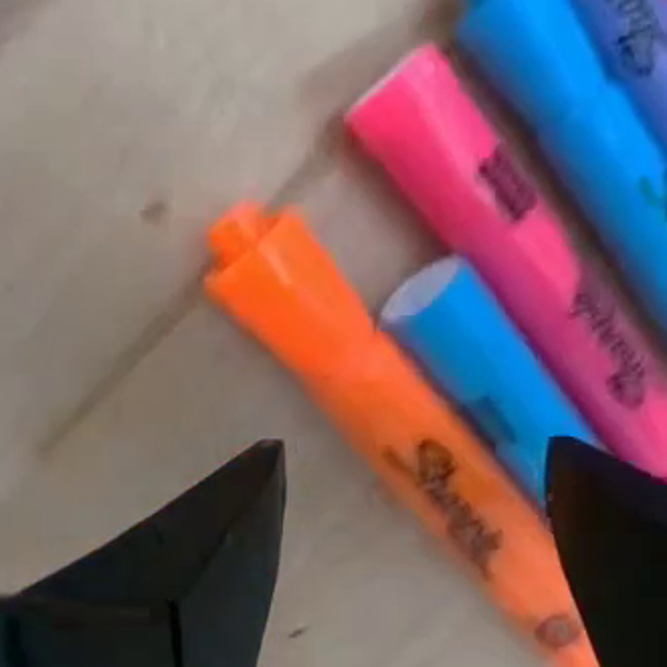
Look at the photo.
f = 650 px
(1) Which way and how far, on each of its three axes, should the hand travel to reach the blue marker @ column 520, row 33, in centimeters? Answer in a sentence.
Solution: That's 1.8 cm to the right, 6.7 cm up and 2.1 cm forward.
